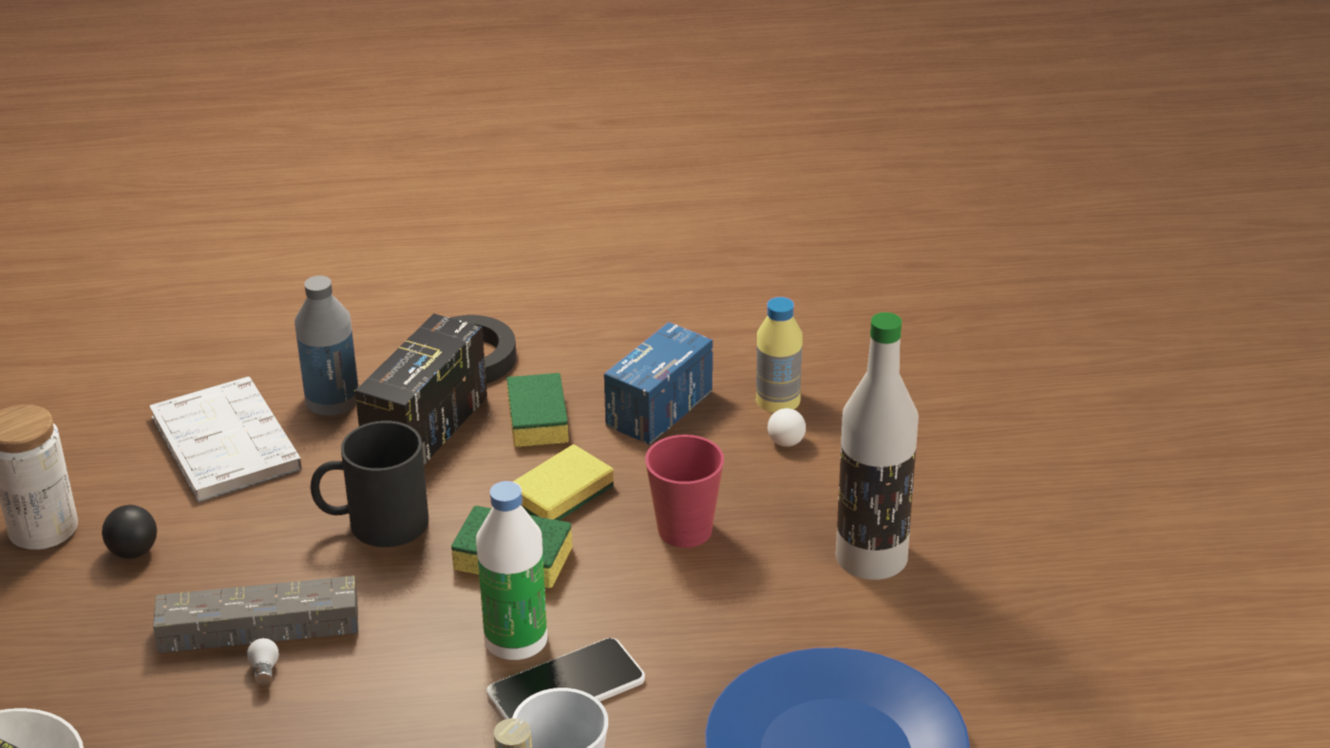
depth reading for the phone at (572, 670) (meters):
2.1
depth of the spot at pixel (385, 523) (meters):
2.2
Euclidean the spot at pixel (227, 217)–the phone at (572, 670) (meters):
1.0
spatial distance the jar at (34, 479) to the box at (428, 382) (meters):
0.4
